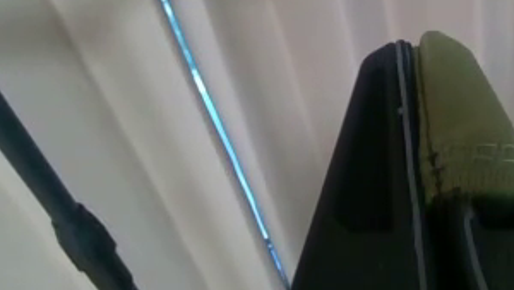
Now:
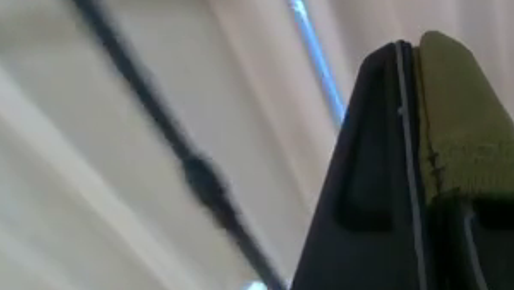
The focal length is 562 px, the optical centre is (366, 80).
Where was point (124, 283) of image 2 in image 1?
out of view
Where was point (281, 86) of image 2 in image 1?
[168, 140]
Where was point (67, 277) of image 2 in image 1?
out of view
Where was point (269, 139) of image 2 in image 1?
[156, 207]
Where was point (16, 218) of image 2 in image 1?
out of view
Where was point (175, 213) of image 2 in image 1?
out of view
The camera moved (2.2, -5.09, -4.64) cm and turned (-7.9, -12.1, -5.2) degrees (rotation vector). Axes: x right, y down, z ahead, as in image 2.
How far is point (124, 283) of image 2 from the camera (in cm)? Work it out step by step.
Same point in image 1: out of view, so can't triangulate
Depth ≈ 117.5 cm
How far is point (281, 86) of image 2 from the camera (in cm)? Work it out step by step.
Same point in image 1: (168, 140)
Lens distortion: small
With the camera's turn undone = (168, 140) rotated by (7.9, 12.1, 5.2) degrees = (293, 49)
Shift in y = 49 - 86 = -37 px
Pixels from centre = 49 - 80 = -31 px
Depth = (focal length · move down - pixels from centre · move ahead) / shift = (562 · (-5.09) - (-31) · (-4.64)) / (-37) = (-2860.58 - 143.84) / (-37) = -3004.42 / (-37) = 81.2 cm
